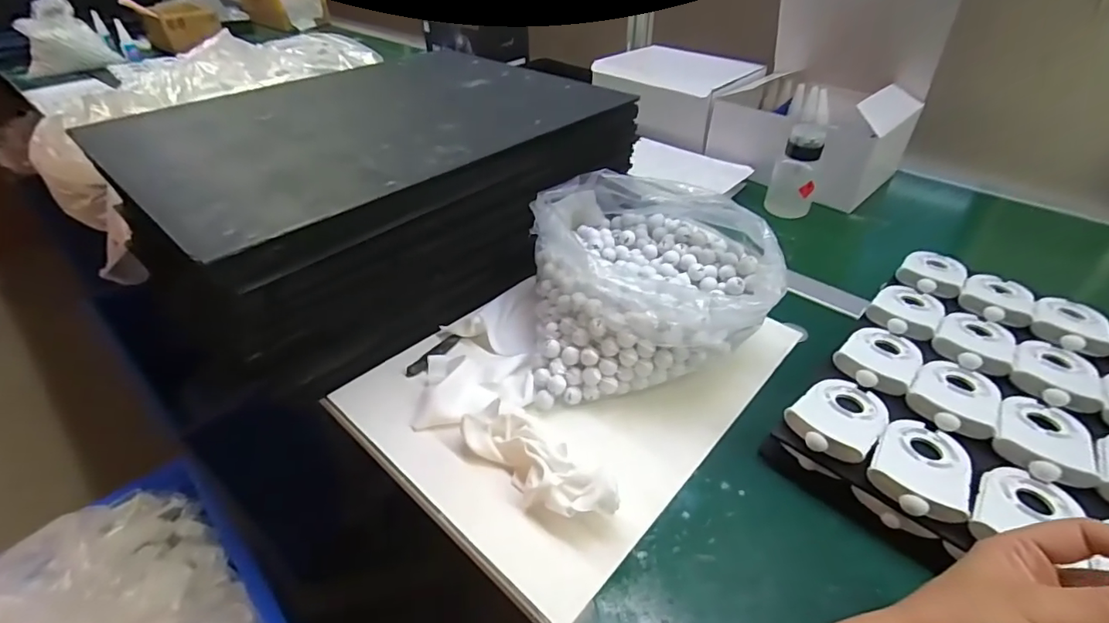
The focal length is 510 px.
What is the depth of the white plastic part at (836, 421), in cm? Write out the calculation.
Edges: (787, 408), (866, 458)
True span ≈ 7.3 cm
Span in the image = √((866 - 787)² + (458 - 408)²) = 93 px
Depth = focal length · true span / span in the image = 510 · 7.3 / 93 = 40.0 cm
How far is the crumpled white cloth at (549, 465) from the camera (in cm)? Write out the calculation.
Edges: (468, 414), (608, 514)
True span ≈ 13.0 cm
Span in the image = √((608 - 468)² + (514 - 414)²) = 172 px
Depth = focal length · true span / span in the image = 510 · 13.0 / 172 = 38.5 cm
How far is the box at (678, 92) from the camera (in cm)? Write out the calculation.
Edges: (590, 67), (765, 73)
True span ≈ 32.7 cm
Span in the image = √((765 - 590)² + (73 - 67)²) = 175 px
Depth = focal length · true span / span in the image = 510 · 32.7 / 175 = 95.3 cm
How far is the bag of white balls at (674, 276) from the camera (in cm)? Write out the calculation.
Edges: (536, 288), (786, 288)
True span ≈ 24.7 cm
Span in the image = 786 - 536 = 250 px
Depth = focal length · true span / span in the image = 510 · 24.7 / 250 = 50.4 cm
